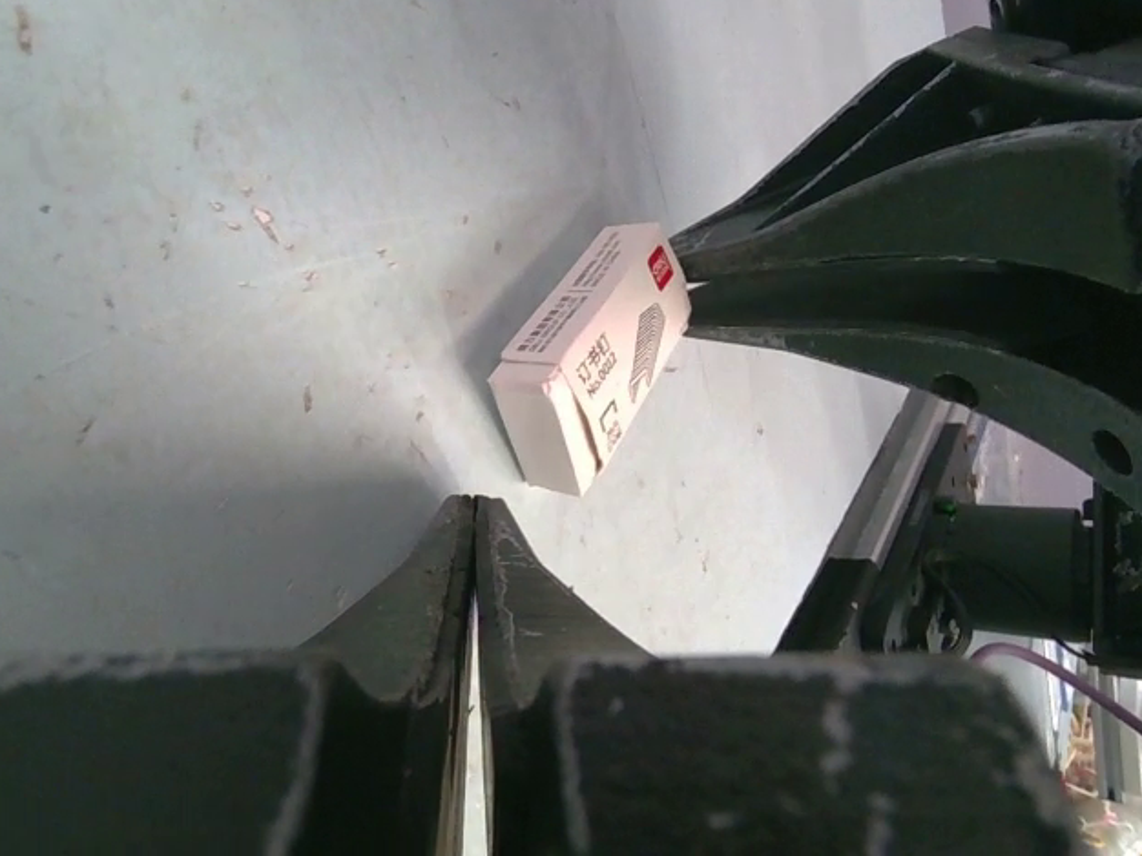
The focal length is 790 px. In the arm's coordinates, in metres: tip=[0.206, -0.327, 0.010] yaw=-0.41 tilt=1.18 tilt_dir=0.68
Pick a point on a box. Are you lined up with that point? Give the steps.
Box: pixel (586, 358)
Where the gripper would land, going straight down: (449, 513)
Error right in the image ≈ 0.020 m
Error up in the image ≈ 0.030 m
Image right, in the arm's axes = (cos(yaw), sin(yaw)) = (cos(-0.41), sin(-0.41)) = (0.917, -0.399)
Image up, in the arm's axes = (-sin(yaw), cos(yaw)) = (0.399, 0.917)
Move = error right * image right + error up * image up = 0.020 * (0.917, -0.399) + 0.030 * (0.399, 0.917) = (0.030, 0.020) m
Goal = tip + move = (0.206, -0.327) + (0.030, 0.020) = (0.236, -0.307) m
Length of the move = sqrt(0.030^2 + 0.020^2) = 0.036 m
Lined up (within 0.02 m)? 0.036 >= 0.02, so no
